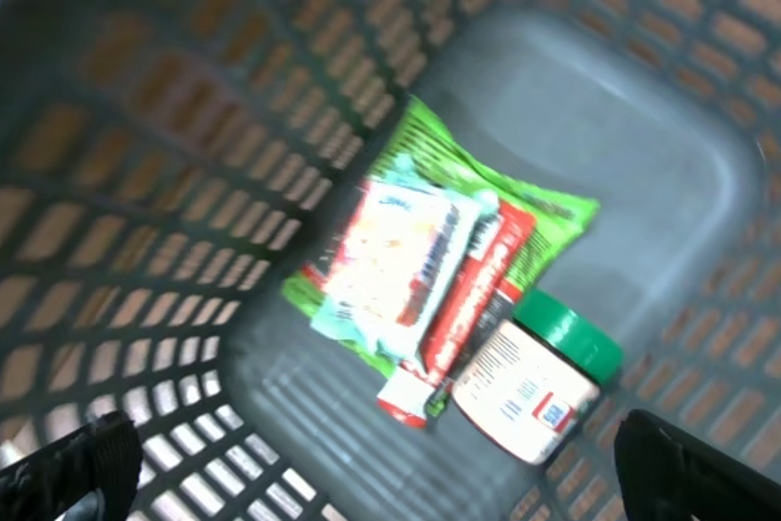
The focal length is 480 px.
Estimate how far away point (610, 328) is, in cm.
31.3
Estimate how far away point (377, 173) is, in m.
0.34
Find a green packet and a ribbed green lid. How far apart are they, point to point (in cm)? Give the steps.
Green packet: pixel (446, 164), depth ≈ 32.2 cm
Ribbed green lid: pixel (572, 334), depth ≈ 25.7 cm
Difference in the image plane ≈ 12.0 cm
Depth difference = 32.2 - 25.7 = 6.5 cm
Straight-line distance = √(difference in the image plane² + depth difference²) = √(12.0² + 6.5²) = 13.6 cm
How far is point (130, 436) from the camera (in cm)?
9.3
